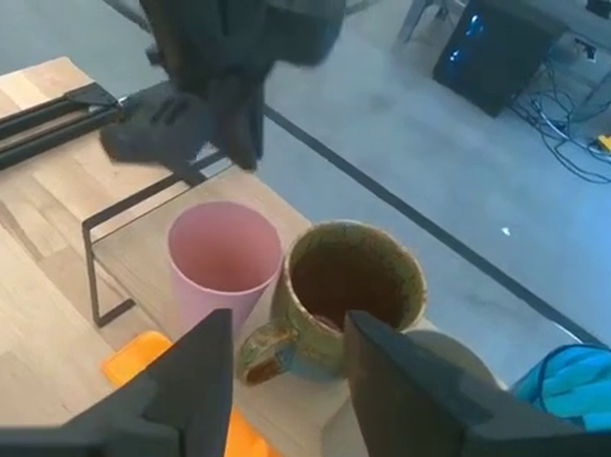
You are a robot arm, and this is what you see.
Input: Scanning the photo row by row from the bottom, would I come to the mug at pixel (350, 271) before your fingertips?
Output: no
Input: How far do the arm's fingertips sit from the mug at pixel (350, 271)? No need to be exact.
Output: 28 cm
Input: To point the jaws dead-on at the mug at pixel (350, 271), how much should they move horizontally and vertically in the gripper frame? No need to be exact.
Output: 7 cm to the right, 9 cm down
